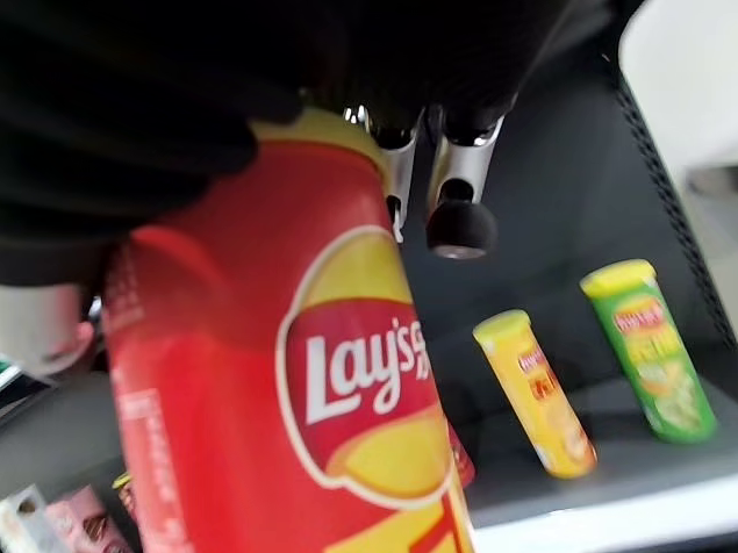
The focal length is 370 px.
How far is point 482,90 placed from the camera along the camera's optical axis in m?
0.078

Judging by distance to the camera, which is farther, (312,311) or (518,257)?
(518,257)

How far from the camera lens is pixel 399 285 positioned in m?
0.080

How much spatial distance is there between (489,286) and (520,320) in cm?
11.6

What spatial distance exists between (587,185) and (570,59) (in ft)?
0.492

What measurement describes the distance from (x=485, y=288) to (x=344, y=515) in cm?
51.2

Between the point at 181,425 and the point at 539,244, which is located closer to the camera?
the point at 181,425

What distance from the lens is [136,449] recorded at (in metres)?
0.066

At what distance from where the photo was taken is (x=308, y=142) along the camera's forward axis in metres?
0.072

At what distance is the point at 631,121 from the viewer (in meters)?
0.467

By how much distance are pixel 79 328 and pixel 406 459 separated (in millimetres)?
71

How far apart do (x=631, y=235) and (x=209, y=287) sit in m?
0.565

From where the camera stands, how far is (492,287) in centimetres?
53.9

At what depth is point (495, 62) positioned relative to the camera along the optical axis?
0.071 m

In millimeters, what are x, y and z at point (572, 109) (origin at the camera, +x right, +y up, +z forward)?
(250, 205, 476)

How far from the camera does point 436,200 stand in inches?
5.17

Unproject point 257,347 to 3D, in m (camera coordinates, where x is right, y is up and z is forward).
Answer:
(-0.019, -0.012, 0.063)

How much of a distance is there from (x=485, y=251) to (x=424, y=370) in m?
0.061

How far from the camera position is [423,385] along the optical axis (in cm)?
7.5

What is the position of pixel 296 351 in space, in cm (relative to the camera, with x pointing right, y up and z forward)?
(-1.3, -1.3, 6.4)

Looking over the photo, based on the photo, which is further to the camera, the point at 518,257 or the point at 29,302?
the point at 518,257
